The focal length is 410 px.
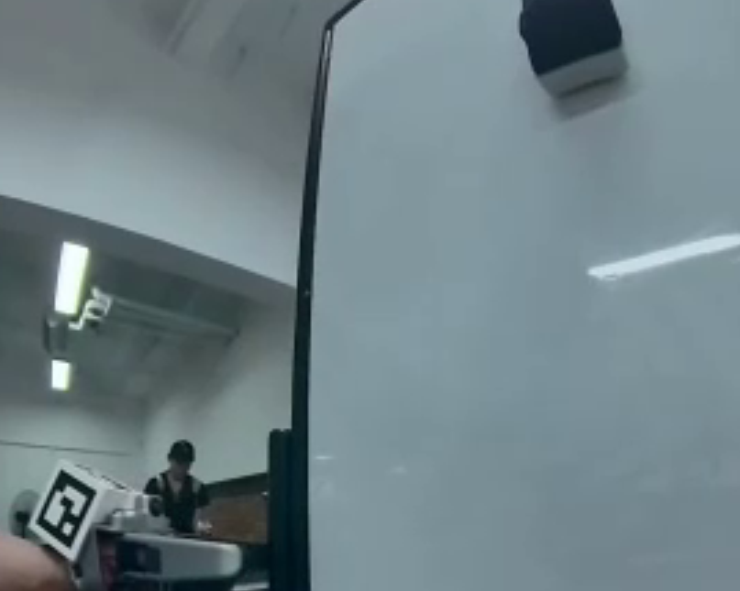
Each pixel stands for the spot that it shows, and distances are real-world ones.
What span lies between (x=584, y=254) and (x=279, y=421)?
289.1 cm

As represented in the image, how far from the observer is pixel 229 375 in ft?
12.241

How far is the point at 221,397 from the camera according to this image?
147.71 inches

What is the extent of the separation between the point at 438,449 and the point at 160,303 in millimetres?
3890

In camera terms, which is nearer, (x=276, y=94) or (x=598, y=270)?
(x=598, y=270)

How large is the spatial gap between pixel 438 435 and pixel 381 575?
9.8cm

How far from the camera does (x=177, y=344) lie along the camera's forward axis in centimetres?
465.6

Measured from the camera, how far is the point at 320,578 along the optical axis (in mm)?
247

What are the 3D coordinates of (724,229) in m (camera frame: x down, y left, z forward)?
(-0.043, -0.157, 0.162)

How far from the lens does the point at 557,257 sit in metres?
0.218

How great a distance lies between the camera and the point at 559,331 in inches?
7.87

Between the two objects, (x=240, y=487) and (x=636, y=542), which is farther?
(x=240, y=487)

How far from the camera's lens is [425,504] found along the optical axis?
214mm

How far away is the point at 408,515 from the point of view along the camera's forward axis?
0.718 ft

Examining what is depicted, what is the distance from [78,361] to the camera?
15.330 ft

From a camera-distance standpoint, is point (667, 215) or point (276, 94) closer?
point (667, 215)

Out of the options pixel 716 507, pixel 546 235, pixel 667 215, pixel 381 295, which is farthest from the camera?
pixel 381 295

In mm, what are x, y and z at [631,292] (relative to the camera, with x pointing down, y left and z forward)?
(-8, -122, 182)

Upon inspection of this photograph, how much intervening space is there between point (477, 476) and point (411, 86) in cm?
33.4

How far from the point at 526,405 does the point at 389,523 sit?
0.113 metres

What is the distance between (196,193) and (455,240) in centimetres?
191.2

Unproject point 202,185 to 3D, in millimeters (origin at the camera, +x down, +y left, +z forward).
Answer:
(-531, 758, 1972)

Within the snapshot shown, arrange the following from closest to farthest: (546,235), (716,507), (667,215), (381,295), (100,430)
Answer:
1. (716,507)
2. (667,215)
3. (546,235)
4. (381,295)
5. (100,430)
